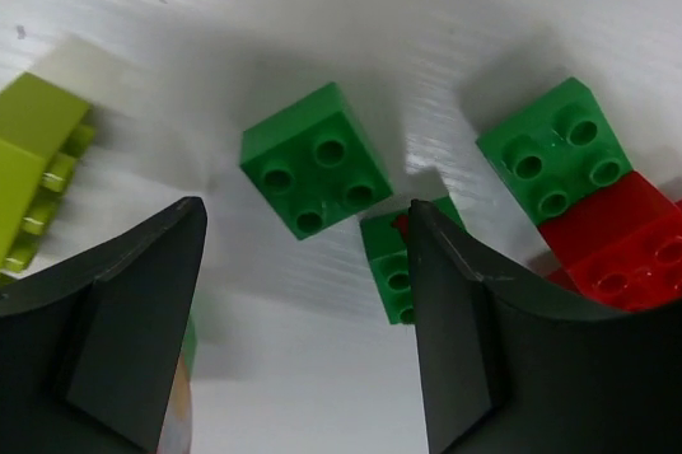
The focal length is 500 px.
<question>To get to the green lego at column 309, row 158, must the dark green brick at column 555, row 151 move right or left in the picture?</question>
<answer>left</answer>
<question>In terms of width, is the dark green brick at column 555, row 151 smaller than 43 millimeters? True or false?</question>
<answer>true</answer>
